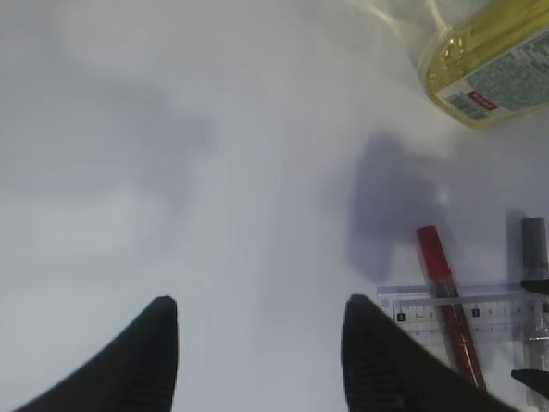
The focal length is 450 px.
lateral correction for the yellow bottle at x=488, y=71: right
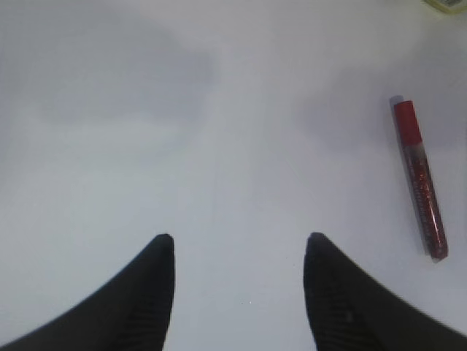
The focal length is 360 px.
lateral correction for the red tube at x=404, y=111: right
